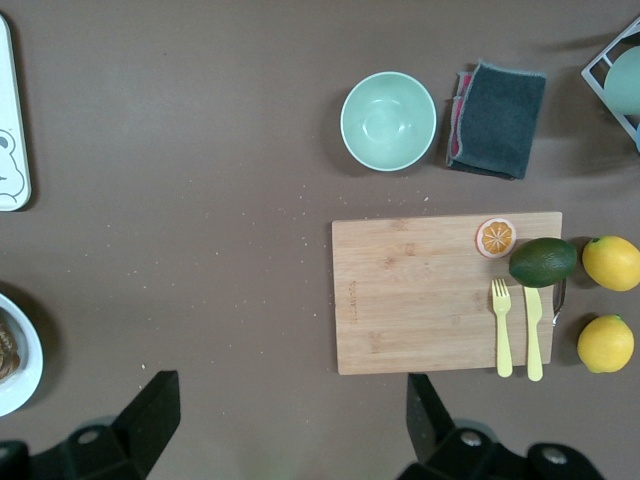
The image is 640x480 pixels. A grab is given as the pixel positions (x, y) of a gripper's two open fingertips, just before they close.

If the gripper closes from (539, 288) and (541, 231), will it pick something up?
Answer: Yes

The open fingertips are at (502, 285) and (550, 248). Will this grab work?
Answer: No

